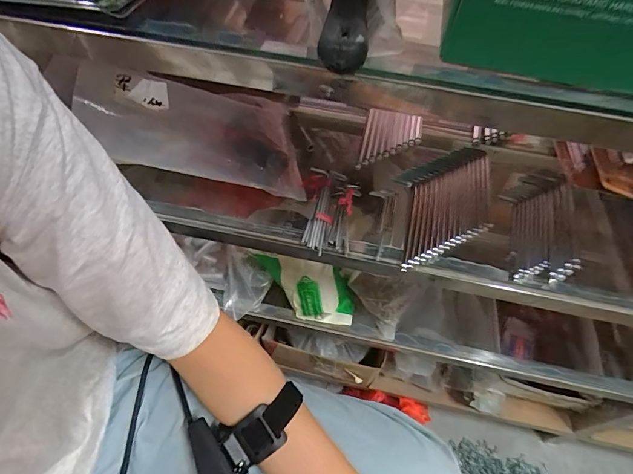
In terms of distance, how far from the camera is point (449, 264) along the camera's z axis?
1.352ft

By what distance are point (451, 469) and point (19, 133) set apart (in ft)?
1.409

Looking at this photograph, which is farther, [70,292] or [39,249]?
[70,292]

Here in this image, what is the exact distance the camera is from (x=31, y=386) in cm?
30.1

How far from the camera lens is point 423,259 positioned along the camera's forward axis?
411 mm

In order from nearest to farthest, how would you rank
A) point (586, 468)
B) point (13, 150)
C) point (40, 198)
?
point (13, 150)
point (40, 198)
point (586, 468)

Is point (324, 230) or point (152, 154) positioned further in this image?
point (324, 230)

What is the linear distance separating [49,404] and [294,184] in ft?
1.024

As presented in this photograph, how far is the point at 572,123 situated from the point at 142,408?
0.420 metres

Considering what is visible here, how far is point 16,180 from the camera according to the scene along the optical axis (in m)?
0.201

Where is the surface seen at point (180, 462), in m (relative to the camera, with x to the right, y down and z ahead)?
(-0.123, 0.203, 0.338)

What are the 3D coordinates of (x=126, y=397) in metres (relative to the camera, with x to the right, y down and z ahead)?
(-0.181, 0.153, 0.359)

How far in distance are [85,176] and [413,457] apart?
0.358 m

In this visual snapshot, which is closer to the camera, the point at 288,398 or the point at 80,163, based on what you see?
the point at 80,163

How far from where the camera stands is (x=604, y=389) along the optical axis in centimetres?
55.5

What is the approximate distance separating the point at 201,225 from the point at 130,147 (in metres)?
0.111

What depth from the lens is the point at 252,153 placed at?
1.408ft

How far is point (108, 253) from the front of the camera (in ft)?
0.833

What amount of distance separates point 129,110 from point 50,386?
0.248 m

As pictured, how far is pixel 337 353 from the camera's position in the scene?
71.7cm

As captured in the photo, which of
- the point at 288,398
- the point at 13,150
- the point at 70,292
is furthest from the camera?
the point at 288,398

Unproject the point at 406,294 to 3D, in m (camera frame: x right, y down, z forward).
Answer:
(0.134, 0.086, 0.563)

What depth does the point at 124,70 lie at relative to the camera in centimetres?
37.3
